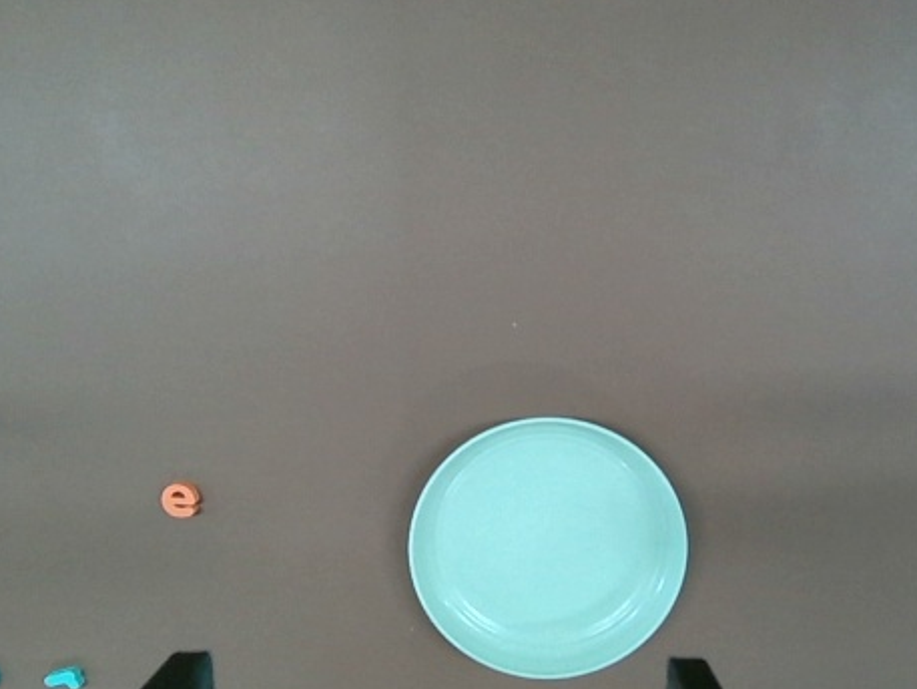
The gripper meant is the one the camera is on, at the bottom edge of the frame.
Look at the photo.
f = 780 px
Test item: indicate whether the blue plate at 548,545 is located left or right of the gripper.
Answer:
right
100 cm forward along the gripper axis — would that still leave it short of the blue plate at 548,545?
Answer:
no
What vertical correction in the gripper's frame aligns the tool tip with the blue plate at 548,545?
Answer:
9.9 cm down
